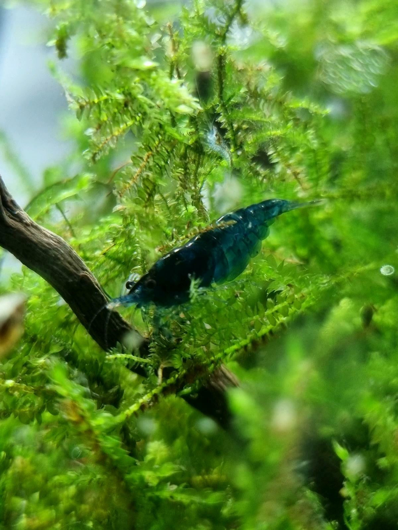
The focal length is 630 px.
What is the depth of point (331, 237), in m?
0.074
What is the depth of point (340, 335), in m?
0.071
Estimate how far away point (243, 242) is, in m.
0.068
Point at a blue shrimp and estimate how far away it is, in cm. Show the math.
Location: (207, 256)
Edge pixels: (110, 308), (315, 202)
Span in the image = sqrt((315 - 110)**2 + (308 - 202)**2) = 231 px
Actual span ~ 2.4 cm
Depth = focal length * actual span / span in the image = 630 * 2.4 / 231 = 6.5 cm
